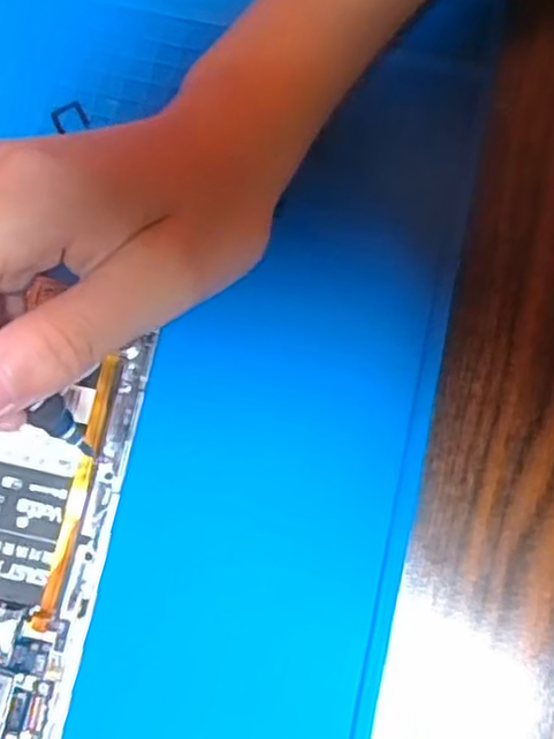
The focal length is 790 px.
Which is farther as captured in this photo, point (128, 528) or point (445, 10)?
point (445, 10)

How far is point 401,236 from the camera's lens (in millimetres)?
255

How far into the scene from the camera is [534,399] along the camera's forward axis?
24.5 centimetres

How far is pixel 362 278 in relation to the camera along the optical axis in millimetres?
256

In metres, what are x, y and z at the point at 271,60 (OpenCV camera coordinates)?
(-0.002, -0.090, 0.223)

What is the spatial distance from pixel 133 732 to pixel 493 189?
0.200 meters

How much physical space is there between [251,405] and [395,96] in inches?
4.50

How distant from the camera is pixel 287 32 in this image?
22.5 centimetres

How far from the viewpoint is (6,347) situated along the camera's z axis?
16.3 cm

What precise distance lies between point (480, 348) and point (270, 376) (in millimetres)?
67

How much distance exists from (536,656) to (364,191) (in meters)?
0.148

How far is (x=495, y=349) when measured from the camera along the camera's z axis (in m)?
0.247

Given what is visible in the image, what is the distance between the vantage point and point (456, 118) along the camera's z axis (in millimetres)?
264

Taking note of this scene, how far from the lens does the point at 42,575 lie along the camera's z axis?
0.230 m

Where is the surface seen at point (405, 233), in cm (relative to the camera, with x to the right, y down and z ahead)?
(4.2, -4.5, 25.5)

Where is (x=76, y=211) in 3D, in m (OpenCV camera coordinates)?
(-0.043, -0.034, 0.167)

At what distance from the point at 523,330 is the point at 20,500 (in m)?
0.162

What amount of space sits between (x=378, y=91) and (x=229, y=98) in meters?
0.064

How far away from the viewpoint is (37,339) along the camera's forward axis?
16.5 centimetres
